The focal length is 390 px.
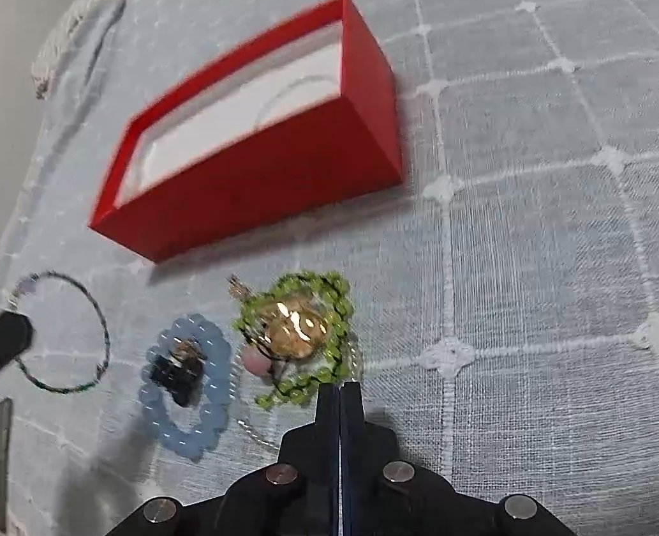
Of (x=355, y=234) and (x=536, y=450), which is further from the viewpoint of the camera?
(x=355, y=234)

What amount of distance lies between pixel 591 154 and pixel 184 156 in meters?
0.208

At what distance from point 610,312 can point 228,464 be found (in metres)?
0.160

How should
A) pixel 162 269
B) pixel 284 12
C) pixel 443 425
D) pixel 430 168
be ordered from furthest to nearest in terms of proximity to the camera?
pixel 284 12, pixel 162 269, pixel 430 168, pixel 443 425

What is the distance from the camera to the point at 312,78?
0.600 ft

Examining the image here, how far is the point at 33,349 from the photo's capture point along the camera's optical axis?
0.328 meters

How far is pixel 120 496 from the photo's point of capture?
0.172 meters

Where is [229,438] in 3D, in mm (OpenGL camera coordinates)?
(-44, -74, -156)

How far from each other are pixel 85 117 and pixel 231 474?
83.4cm

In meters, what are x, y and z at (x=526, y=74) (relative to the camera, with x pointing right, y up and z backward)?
(0.098, 0.100, -0.163)

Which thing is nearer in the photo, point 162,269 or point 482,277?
point 482,277

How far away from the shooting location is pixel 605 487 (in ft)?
0.257

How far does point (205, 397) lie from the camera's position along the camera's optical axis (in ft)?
0.571

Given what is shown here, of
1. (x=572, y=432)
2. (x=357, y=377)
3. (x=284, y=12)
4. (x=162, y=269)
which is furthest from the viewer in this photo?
(x=284, y=12)

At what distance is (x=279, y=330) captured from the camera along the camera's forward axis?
0.160 m

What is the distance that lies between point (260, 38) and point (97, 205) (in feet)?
0.470

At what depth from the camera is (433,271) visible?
0.142m

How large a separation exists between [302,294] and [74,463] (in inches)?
8.48

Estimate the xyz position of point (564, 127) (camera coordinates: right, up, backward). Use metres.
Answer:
(0.099, 0.062, -0.138)

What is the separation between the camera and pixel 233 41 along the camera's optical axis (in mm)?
385

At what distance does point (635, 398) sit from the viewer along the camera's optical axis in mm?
86

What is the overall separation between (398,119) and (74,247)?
0.356 metres

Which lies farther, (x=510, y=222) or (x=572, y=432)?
(x=510, y=222)
